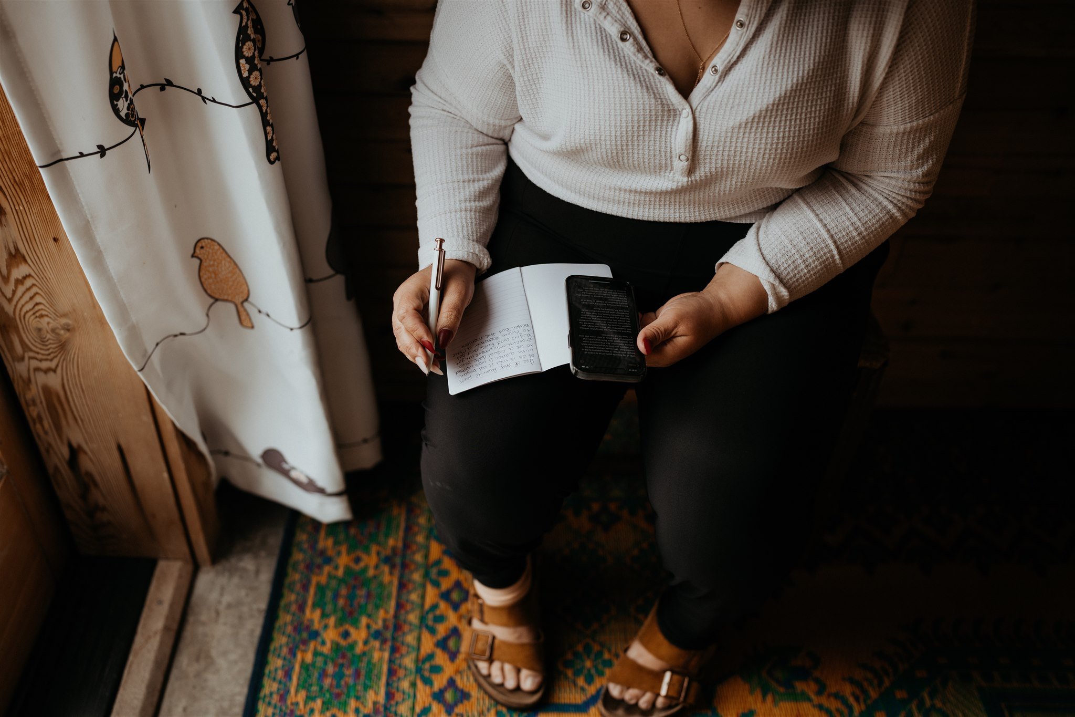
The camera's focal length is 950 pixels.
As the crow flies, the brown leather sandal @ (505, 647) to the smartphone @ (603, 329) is 53.7 centimetres.
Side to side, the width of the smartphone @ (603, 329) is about 8.3 centimetres.
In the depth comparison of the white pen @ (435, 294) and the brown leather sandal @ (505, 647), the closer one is the white pen.
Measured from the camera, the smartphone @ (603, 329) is 110.0 centimetres away.
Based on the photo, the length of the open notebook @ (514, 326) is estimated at 23.3 centimetres.
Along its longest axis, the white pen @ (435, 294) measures 14.5 centimetres.
